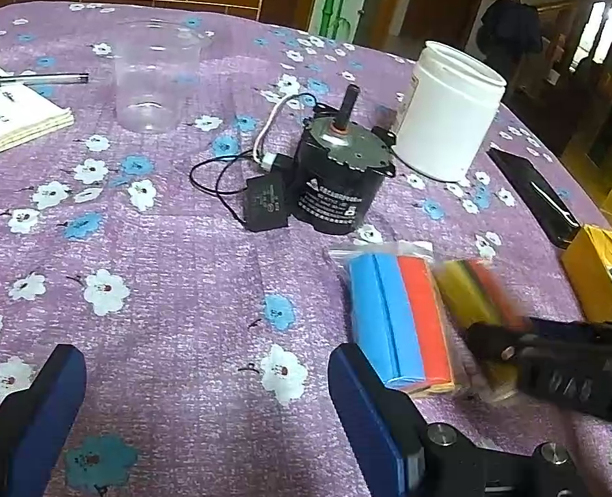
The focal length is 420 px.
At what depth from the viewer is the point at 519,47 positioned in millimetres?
2606

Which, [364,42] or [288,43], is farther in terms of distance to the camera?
[364,42]

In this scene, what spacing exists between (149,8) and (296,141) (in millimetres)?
382

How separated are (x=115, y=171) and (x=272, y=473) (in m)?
0.201

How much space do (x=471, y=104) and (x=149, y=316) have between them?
11.51 inches

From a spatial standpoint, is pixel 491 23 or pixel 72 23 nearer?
pixel 72 23

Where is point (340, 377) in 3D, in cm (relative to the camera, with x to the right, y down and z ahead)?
(1.0, 3.4, 10.9)

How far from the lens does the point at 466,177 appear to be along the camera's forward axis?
1.301 ft

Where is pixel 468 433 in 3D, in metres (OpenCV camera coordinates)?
(0.087, 0.091, 0.190)

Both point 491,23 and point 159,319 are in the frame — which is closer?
point 159,319

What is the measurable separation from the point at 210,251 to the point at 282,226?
0.047m

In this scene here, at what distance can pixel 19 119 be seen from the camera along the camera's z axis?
249 mm

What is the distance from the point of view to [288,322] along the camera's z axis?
20.3 centimetres

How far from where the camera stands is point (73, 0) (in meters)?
0.834

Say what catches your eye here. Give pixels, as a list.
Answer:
- clear cup (156, 78)

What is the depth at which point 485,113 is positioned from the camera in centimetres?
32.5

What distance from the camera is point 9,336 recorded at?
146 mm

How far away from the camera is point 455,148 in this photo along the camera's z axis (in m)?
0.348
